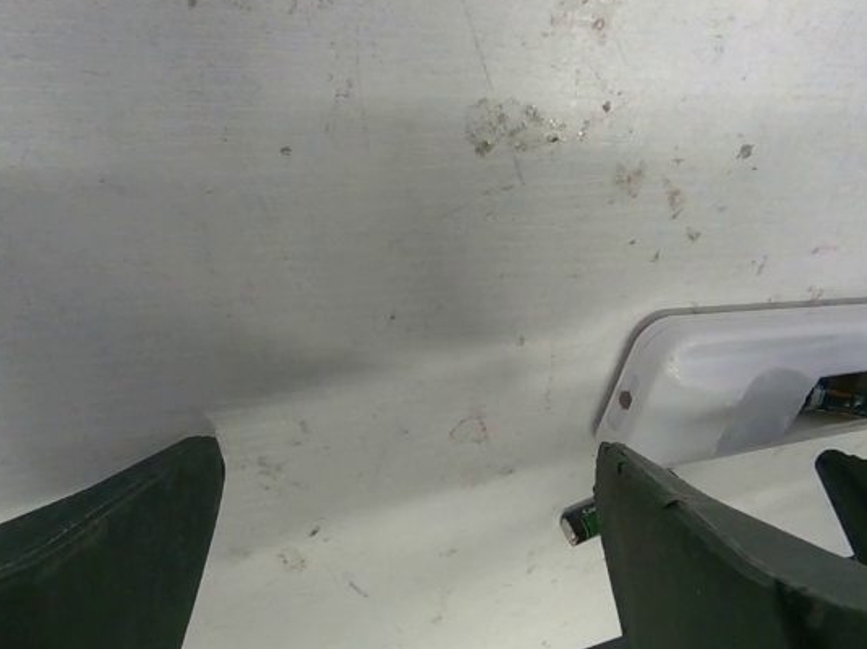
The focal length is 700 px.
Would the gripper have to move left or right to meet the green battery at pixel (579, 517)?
right
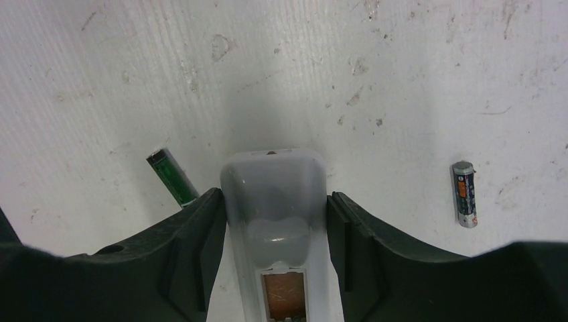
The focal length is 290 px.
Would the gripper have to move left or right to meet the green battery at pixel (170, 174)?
left
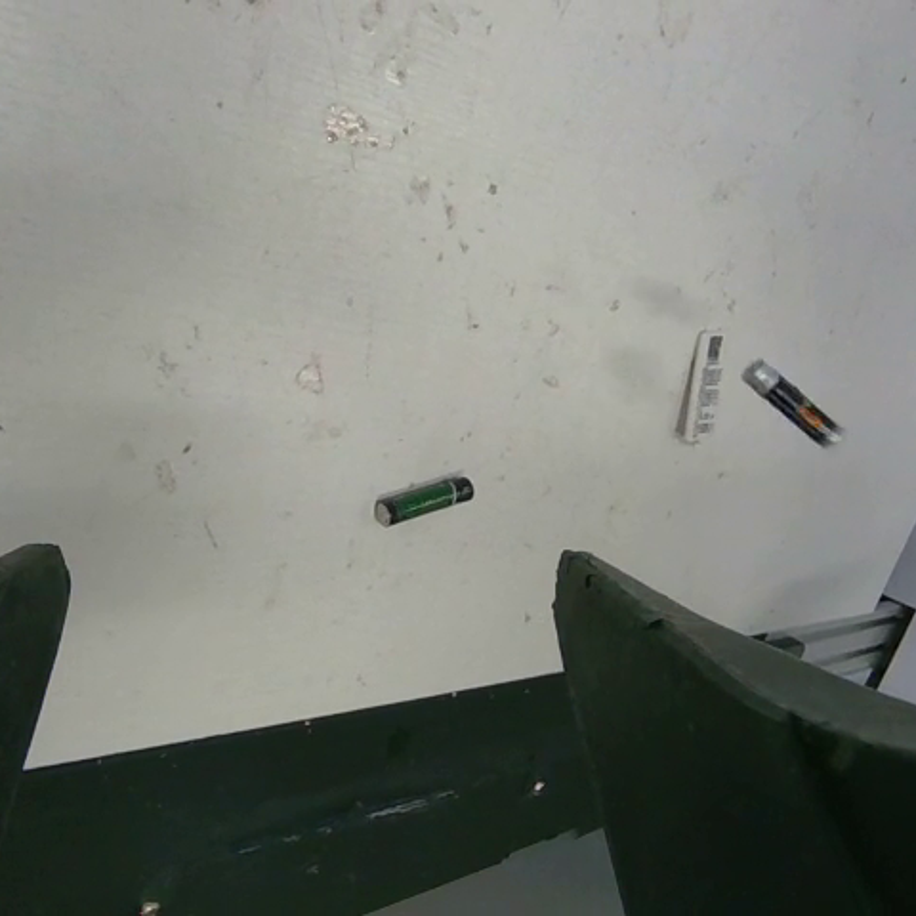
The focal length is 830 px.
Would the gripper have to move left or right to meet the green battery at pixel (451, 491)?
right
